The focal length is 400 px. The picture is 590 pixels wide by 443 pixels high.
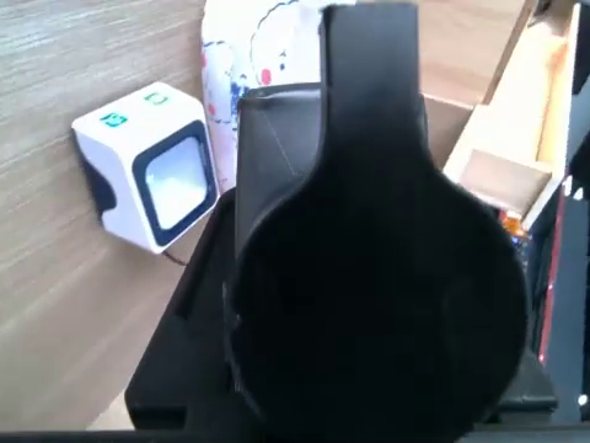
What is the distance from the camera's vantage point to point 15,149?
0.254 m

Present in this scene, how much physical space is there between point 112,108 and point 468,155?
773 mm

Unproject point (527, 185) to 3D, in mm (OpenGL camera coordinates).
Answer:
(499, 78, -882)

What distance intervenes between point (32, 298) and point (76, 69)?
0.187m

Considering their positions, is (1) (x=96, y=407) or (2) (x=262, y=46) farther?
(1) (x=96, y=407)

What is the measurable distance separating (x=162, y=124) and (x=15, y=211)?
4.75 inches

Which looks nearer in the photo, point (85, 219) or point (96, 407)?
point (85, 219)

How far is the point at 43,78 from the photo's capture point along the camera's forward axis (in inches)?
9.88

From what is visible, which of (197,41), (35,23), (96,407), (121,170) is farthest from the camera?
(96,407)

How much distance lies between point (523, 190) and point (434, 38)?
14.86 inches

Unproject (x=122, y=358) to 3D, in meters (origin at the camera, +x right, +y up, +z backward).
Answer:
(-0.210, -0.166, -0.474)

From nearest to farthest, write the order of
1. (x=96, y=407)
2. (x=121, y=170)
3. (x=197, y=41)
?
(x=121, y=170) → (x=197, y=41) → (x=96, y=407)

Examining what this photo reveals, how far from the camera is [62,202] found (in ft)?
0.998

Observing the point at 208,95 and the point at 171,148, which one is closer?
the point at 171,148

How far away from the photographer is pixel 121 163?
283mm

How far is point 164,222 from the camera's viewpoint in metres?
0.329

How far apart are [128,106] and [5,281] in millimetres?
161

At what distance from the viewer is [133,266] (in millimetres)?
418

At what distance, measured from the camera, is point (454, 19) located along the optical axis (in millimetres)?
767

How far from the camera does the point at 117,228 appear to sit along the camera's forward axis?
340 millimetres

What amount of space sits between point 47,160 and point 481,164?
2.823 feet

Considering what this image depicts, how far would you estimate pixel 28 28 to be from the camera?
231 mm

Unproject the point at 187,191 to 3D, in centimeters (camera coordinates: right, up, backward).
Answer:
(-9.3, 2.6, -33.9)
